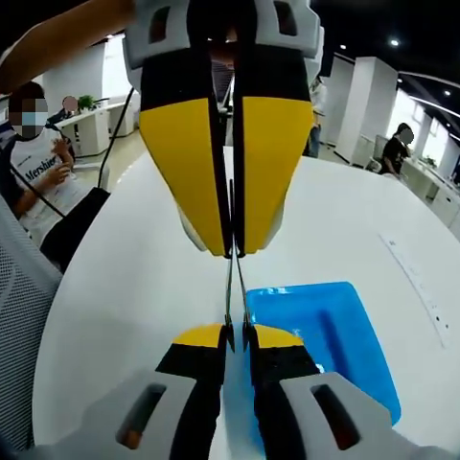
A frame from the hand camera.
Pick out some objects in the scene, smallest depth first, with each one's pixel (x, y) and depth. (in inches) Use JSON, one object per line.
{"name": "blue plastic tray", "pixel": [333, 325], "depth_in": 8.0}
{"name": "white cabinet", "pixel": [94, 138], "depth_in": 90.7}
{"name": "white cabinet", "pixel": [126, 126], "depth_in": 123.0}

